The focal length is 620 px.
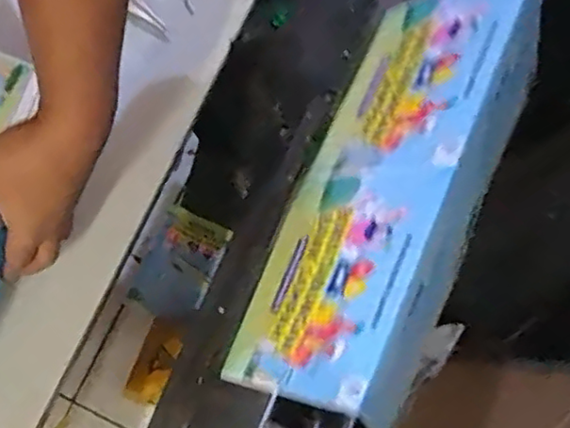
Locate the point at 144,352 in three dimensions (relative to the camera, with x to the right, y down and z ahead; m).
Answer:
(-0.231, 0.228, 0.986)

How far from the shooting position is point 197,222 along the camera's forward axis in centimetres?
120.1

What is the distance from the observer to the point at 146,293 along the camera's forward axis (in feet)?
3.75

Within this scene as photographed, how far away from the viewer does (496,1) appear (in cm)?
45.4

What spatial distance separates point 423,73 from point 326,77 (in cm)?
34.8

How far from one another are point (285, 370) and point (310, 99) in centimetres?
47.8

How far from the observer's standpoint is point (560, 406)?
36.06 inches

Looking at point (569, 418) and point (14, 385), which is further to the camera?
point (569, 418)

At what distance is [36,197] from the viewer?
1.255 ft

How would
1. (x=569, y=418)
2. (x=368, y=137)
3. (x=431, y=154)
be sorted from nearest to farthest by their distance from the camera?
(x=431, y=154), (x=368, y=137), (x=569, y=418)

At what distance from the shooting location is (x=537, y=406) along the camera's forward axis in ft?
3.06

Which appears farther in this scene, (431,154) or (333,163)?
(333,163)

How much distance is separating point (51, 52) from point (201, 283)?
0.83 m

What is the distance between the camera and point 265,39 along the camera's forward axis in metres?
0.87

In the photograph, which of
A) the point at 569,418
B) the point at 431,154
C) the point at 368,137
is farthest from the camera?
the point at 569,418

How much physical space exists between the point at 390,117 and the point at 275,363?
7.10 inches

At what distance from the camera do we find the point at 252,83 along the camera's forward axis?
860 millimetres

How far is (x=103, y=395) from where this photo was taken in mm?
1059

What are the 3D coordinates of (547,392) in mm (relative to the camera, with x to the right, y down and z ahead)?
(354, 255, 949)

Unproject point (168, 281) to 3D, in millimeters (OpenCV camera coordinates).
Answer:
(-221, 127, 1147)

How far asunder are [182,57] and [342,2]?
311 mm

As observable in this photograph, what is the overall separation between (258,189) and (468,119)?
48.0cm
